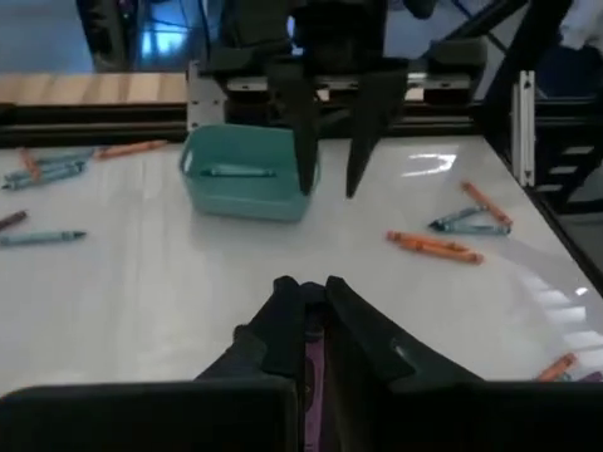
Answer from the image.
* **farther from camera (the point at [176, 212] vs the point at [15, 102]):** the point at [15, 102]
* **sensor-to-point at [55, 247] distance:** 0.407 m
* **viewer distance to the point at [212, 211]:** 0.459 m
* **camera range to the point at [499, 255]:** 0.483 m
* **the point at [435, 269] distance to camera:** 0.456 m
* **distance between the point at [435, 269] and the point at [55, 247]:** 0.406 m
